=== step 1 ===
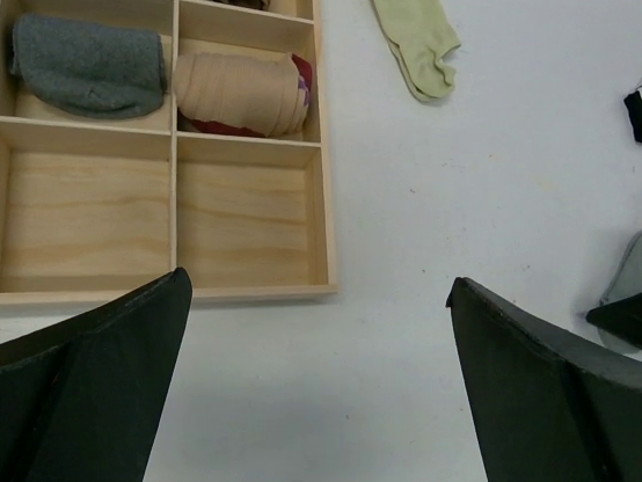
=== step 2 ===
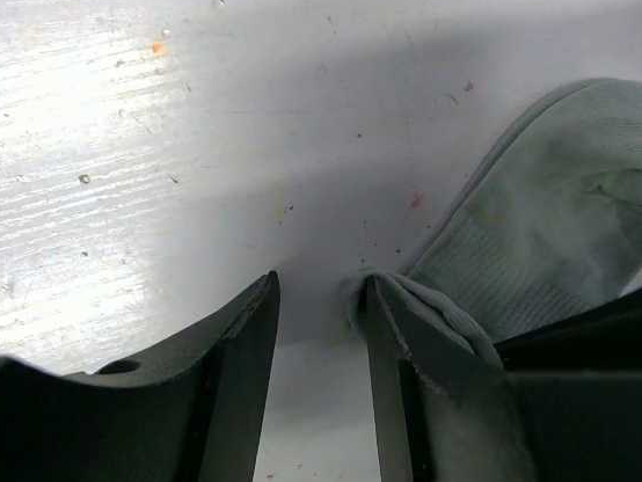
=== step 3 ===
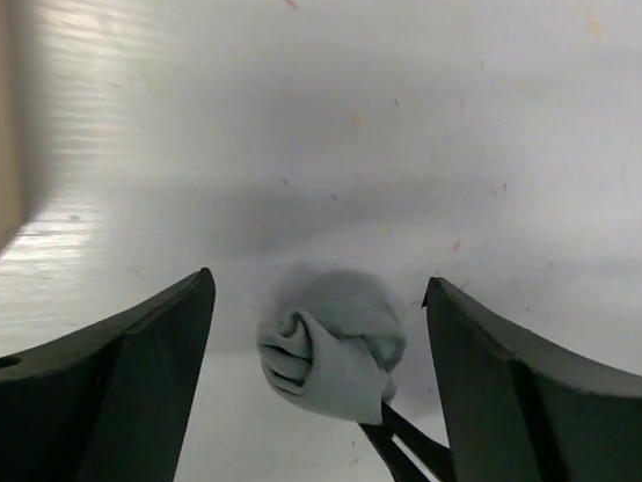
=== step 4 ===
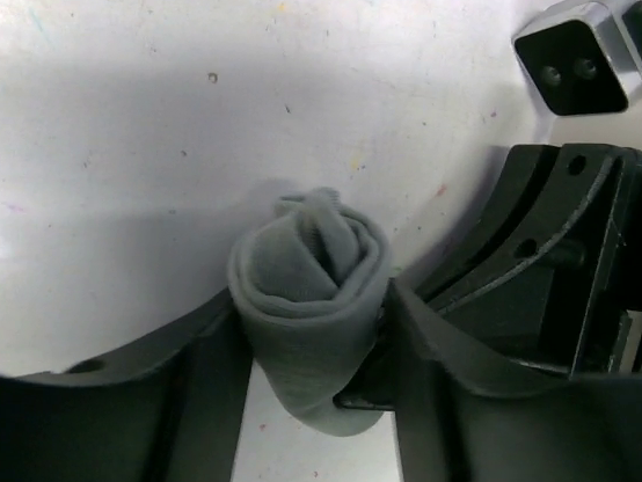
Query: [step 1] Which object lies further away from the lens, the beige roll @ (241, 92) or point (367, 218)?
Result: point (367, 218)
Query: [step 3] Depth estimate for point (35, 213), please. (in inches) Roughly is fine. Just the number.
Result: 7
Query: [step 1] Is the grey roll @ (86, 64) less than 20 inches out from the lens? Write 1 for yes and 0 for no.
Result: 1
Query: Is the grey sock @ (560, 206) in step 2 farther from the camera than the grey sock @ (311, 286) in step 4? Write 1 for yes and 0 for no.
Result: 1
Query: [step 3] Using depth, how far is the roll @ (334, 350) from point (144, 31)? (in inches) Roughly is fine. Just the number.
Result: 6
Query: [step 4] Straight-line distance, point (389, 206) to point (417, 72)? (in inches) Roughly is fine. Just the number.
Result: 2
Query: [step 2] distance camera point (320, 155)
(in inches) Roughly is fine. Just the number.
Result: 6
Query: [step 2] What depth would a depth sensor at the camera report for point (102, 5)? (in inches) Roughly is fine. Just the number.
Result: 5
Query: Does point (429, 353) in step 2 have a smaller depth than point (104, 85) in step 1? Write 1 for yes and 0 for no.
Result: 1
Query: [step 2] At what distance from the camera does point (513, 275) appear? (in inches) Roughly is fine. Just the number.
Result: 6
